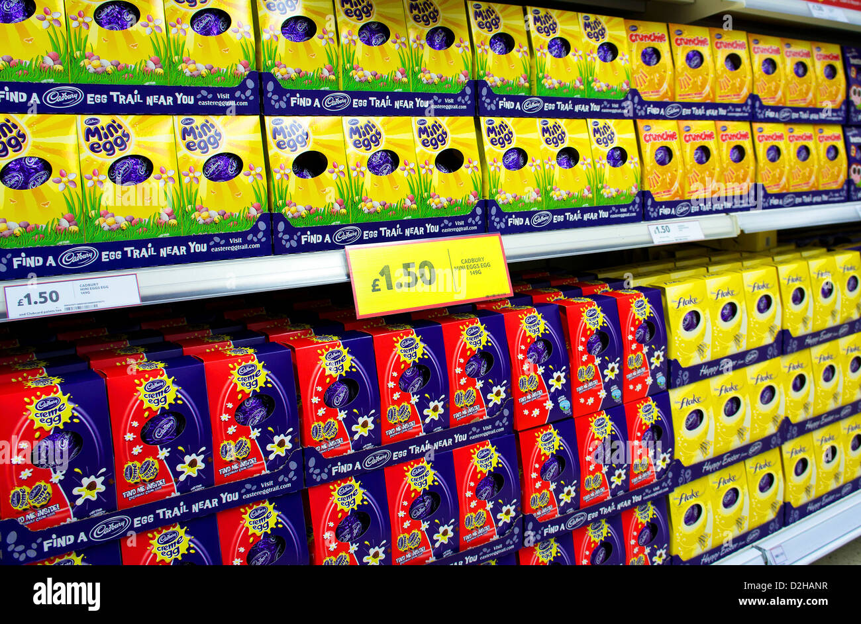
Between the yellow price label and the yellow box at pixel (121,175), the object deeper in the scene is the yellow price label.
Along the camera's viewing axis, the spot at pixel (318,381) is 902 millimetres out.
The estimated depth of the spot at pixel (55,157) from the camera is 782 millimetres.
